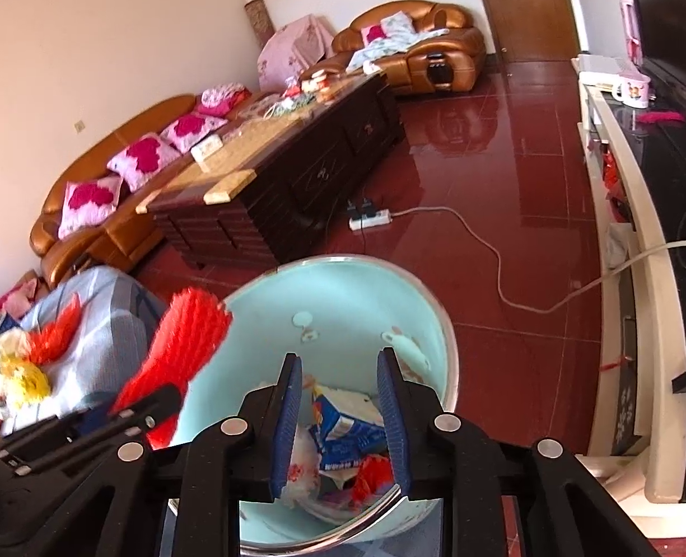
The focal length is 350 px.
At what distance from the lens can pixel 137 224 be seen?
1.840 m

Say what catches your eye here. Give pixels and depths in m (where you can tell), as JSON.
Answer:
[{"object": "power strip", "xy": [368, 221], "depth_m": 1.352}, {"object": "red net", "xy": [183, 338]}]

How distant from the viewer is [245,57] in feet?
10.857

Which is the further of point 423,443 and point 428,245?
point 428,245

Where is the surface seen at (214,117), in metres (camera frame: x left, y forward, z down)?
(1.025, 2.421, -1.285)

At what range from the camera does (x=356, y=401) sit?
1.142ft

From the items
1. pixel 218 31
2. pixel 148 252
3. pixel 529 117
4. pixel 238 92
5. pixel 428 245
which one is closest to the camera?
pixel 428 245

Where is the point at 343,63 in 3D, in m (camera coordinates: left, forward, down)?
(-0.013, 2.523, -1.813)

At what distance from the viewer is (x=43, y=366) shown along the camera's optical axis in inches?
12.10

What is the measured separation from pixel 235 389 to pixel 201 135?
253.8 centimetres

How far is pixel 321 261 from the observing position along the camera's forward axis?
0.907 feet

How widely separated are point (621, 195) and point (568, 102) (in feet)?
5.049

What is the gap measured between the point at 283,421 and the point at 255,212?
1.076 metres

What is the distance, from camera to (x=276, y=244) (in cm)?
119.8

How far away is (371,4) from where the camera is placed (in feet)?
8.977

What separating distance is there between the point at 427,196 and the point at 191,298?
1.305 metres

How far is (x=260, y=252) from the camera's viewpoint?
4.006ft

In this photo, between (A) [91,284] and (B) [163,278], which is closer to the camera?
(A) [91,284]
